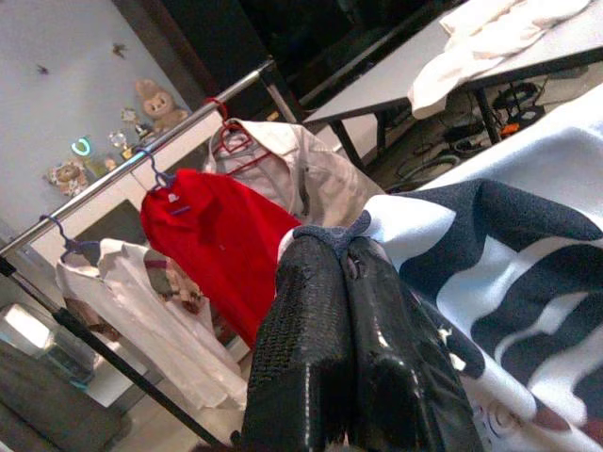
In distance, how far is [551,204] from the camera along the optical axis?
104 millimetres

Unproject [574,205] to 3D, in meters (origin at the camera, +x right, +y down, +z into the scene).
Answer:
(0.080, -0.005, 0.111)

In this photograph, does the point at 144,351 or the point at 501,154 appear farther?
the point at 144,351

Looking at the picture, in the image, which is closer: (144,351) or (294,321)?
(294,321)

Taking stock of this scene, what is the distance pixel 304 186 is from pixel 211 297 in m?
0.354

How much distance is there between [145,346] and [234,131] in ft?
1.721

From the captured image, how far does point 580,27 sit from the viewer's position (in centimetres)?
52.5

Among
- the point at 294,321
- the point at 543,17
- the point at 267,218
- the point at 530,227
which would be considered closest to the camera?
the point at 294,321

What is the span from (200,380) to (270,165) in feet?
1.702

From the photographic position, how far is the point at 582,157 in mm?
108

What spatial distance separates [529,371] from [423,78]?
65.9 cm

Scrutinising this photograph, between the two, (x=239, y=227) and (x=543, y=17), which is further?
(x=239, y=227)

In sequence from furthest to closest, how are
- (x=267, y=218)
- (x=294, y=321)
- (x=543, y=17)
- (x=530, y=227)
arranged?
(x=267, y=218) → (x=543, y=17) → (x=530, y=227) → (x=294, y=321)

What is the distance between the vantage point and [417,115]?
0.689m

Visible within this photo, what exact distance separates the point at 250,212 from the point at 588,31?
62.0 cm

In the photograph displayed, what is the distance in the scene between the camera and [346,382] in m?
0.060

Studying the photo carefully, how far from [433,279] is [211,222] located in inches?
30.20

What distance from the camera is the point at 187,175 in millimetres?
812

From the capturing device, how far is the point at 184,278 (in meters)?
0.773

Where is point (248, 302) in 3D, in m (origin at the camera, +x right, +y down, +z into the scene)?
(-0.137, 0.192, 0.933)

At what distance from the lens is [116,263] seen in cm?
76.7

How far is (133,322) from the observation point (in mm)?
824

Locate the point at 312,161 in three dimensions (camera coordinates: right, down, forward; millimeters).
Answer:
(19, -140, 848)
